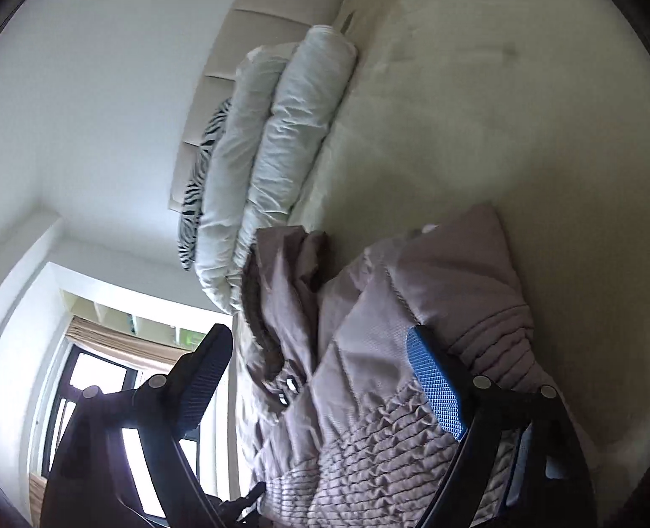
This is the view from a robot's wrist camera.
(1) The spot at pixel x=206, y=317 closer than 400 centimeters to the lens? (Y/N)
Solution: Y.
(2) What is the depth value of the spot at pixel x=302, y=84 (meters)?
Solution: 0.441
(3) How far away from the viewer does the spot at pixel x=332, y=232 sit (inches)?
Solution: 14.8
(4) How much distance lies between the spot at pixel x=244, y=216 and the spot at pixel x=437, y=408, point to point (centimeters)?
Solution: 67.4
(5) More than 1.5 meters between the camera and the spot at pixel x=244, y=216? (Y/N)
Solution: N.
